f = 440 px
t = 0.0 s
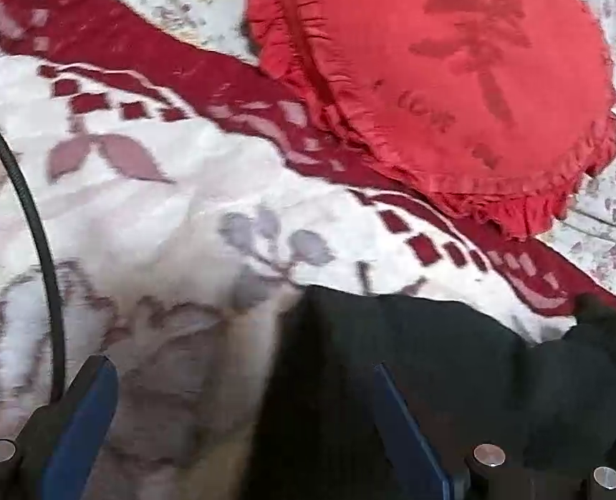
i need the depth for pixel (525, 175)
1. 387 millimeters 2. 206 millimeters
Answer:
1
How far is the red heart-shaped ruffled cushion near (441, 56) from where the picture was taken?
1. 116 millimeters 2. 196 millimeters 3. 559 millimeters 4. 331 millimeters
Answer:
4
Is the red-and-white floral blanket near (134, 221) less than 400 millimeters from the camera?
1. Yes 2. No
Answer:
1
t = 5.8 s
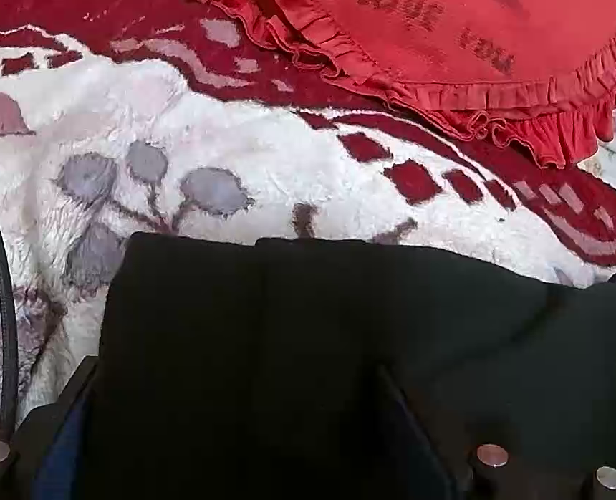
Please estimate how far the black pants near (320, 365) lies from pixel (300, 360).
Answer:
5 millimeters
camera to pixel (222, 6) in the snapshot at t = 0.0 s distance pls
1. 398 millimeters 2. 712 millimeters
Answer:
1
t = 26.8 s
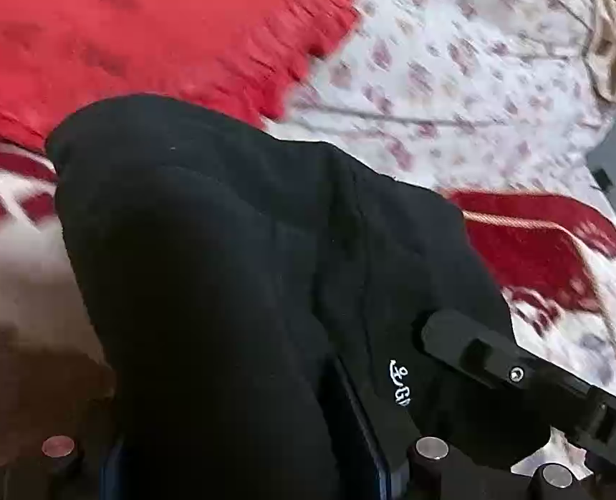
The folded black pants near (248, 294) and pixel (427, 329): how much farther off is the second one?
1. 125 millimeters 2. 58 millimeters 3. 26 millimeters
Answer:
2
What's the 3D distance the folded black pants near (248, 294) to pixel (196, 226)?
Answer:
21 millimeters
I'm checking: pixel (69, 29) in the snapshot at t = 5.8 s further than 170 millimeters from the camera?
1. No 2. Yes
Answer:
2
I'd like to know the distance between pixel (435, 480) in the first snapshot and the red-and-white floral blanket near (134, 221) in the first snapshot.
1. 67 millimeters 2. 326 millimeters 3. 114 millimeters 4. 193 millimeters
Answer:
4
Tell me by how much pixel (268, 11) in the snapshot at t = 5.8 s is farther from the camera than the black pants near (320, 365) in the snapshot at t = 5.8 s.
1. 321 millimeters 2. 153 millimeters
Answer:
2
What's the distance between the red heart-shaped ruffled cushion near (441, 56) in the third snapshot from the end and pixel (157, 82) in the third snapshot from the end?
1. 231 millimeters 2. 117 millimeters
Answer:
1
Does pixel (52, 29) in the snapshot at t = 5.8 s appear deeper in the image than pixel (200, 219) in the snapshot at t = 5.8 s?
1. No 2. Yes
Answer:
2
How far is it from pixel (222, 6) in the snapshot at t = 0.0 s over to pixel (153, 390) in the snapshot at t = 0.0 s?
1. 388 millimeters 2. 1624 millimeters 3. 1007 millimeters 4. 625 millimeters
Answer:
1
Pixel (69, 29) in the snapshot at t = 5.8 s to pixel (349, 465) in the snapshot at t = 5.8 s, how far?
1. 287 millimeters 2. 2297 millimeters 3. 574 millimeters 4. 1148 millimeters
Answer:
1
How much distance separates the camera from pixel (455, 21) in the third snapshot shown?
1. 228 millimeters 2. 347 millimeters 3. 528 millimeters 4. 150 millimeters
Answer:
3
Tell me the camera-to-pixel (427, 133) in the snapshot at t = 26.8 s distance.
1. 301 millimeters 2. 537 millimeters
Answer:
2
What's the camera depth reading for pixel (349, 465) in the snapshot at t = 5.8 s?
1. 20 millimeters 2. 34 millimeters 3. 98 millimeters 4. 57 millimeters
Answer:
3
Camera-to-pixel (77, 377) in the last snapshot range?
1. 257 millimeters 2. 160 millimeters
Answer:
2
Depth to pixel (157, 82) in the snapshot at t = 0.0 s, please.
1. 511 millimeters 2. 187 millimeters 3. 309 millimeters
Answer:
3
